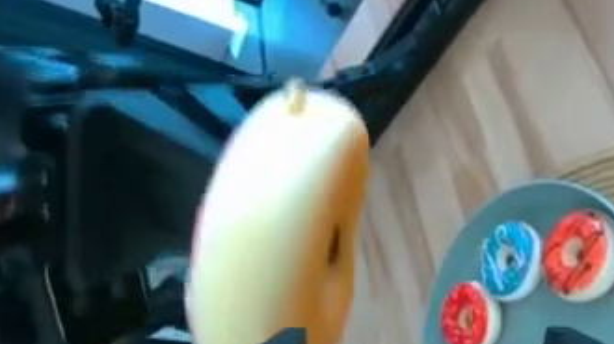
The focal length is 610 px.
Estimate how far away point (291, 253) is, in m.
0.14
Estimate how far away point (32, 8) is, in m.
3.02
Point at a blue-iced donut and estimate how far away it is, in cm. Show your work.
Position in the image: (514, 240)
Endpoints: (510, 222), (510, 300)
Size in pixels = 300 - 222 = 78 px
True size ≈ 4.8 cm
Depth = focal length × true size / size in pixels = 610 × 4.8 / 78 = 37.5 cm
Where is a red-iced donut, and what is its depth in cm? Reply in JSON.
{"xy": [471, 324], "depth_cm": 39.1}
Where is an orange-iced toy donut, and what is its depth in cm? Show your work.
Position in the image: (583, 244)
Endpoints: (585, 211), (585, 300)
Size in pixels = 300 - 211 = 89 px
True size ≈ 4.8 cm
Depth = focal length × true size / size in pixels = 610 × 4.8 / 89 = 32.9 cm
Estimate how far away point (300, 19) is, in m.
3.17
